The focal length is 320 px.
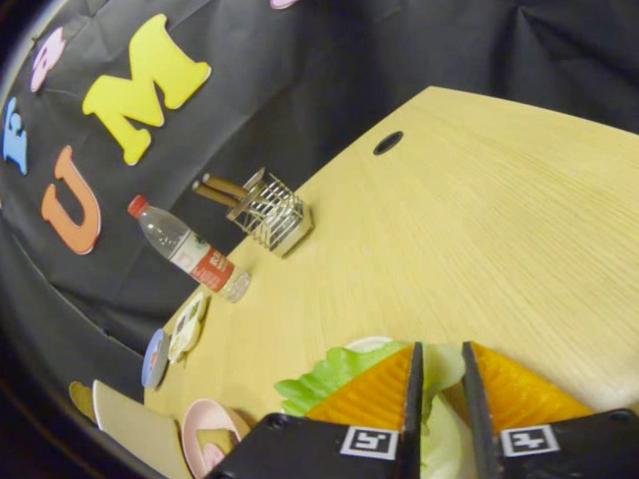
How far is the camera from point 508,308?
0.481 feet

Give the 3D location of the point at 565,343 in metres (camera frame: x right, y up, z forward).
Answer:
(0.106, -0.061, 0.107)

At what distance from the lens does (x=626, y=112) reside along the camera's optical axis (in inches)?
14.90

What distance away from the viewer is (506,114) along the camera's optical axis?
0.281 metres

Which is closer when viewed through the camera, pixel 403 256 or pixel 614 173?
pixel 614 173

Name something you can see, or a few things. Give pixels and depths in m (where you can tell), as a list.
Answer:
- pale wood-grain tabletop [600,239]: 0.120 m
- flat cream rectangular board [138,429]
- small pink round plate [205,419]
- wire mesh holder [271,211]
- crinkled green leafy greens [325,378]

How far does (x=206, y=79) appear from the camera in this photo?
666 mm

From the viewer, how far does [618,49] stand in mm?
275

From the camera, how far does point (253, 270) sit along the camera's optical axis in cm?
53.6

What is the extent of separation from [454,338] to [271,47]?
77.2 cm

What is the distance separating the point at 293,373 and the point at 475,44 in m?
0.851

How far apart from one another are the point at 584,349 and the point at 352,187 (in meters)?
0.388

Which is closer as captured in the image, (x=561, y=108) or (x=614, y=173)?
(x=614, y=173)

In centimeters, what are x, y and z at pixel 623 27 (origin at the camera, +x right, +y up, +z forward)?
(47.0, 43.3, 22.1)

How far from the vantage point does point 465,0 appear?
0.503 metres

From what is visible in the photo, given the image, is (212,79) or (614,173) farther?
(212,79)

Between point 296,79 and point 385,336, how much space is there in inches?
27.22

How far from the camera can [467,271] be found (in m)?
0.189
